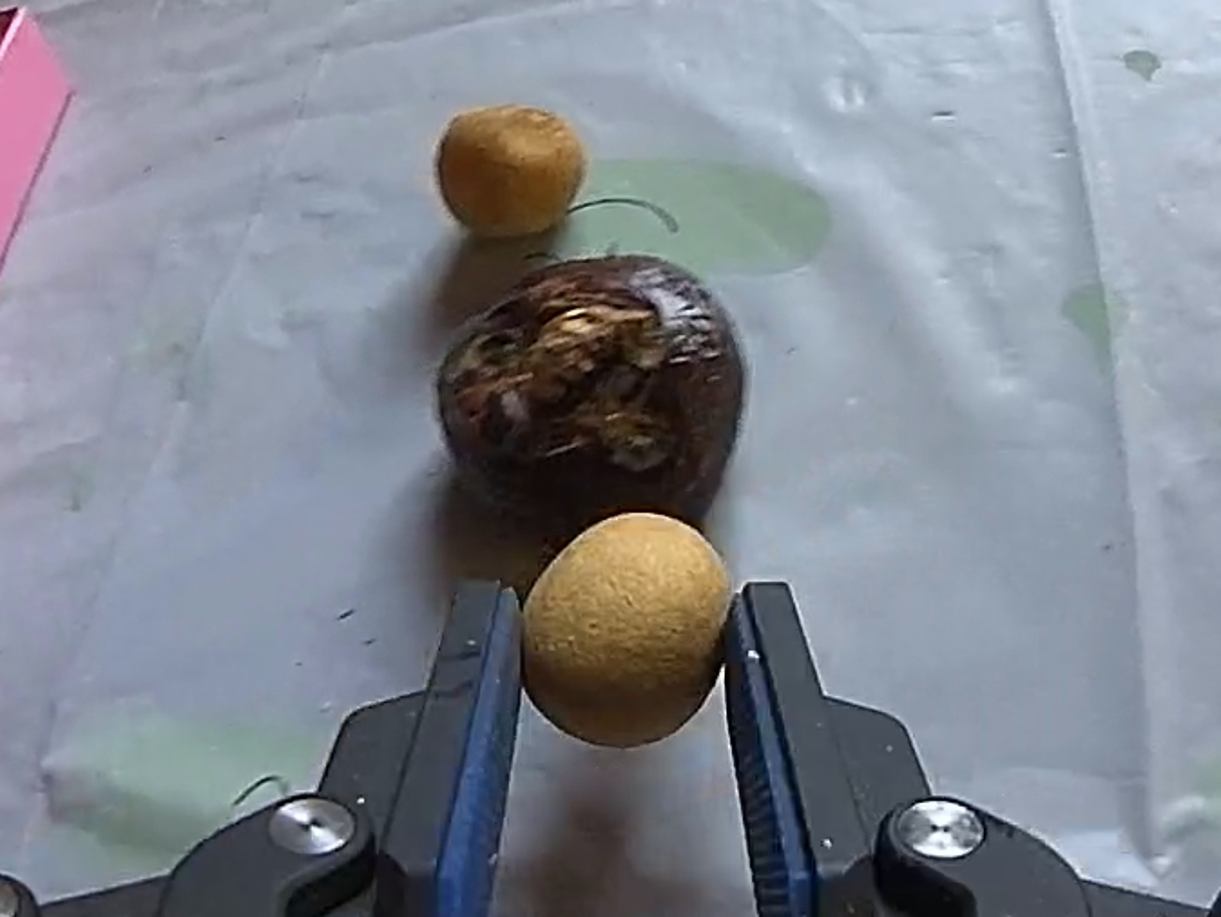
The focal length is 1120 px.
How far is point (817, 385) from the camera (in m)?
0.172
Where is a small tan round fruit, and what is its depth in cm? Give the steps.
Position in the image: (627, 620)
Opposite edges: (599, 747), (644, 514)
Apparent size = √((644 - 599)² + (747 - 514)²) = 237 px
Actual size ≈ 2.7 cm
Depth = focal length × actual size / apparent size = 1120 × 2.7 / 237 = 12.8 cm
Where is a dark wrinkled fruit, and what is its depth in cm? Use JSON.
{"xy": [593, 386], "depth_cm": 15.4}
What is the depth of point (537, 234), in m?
0.207
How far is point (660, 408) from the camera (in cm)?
15.2
